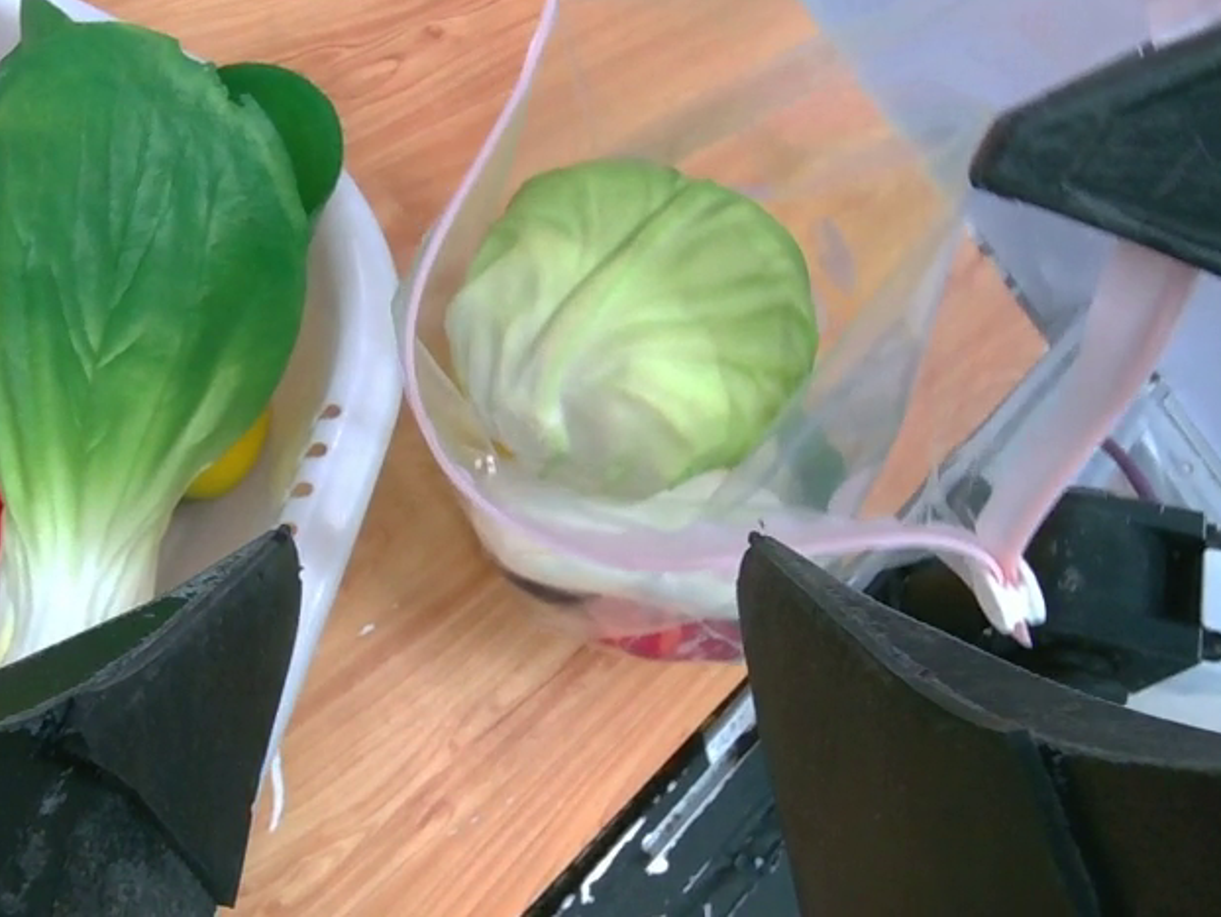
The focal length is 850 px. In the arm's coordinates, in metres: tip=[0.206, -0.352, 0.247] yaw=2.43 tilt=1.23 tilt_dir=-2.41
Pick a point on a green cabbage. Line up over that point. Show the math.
Green cabbage: pixel (633, 317)
Going straight down, the gripper lands at: (329, 657)
Gap right in the picture ~ 0.034 m
Gap up in the picture ~ 0.063 m
Picture right, in the arm's axes = (cos(yaw), sin(yaw)) = (cos(2.43), sin(2.43)) = (-0.757, 0.653)
Picture up, in the arm's axes = (-sin(yaw), cos(yaw)) = (-0.653, -0.757)
Move = gap right * picture right + gap up * picture up = 0.034 * (-0.757, 0.653) + 0.063 * (-0.653, -0.757) = (-0.067, -0.025) m
New position = tip + move = (0.206, -0.352) + (-0.067, -0.025) = (0.139, -0.377) m
Length of the move = sqrt((-0.067)**2 + (-0.025)**2) = 0.072 m
Lined up already (within 0.02 m)? 0.072 >= 0.02, so no
